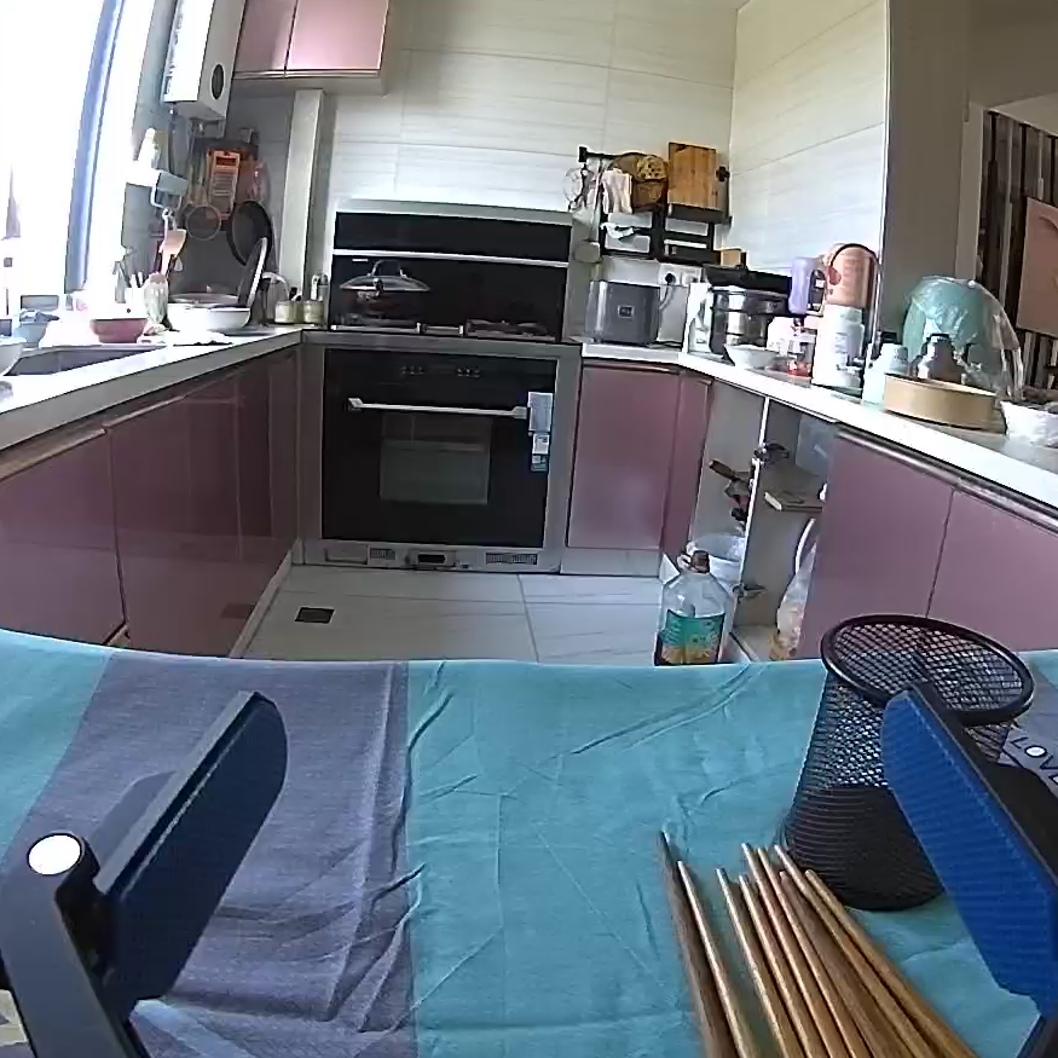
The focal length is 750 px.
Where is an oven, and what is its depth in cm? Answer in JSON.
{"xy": [443, 454], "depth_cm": 234.2}
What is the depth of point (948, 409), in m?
1.122
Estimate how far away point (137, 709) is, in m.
0.307
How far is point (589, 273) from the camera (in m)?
2.732
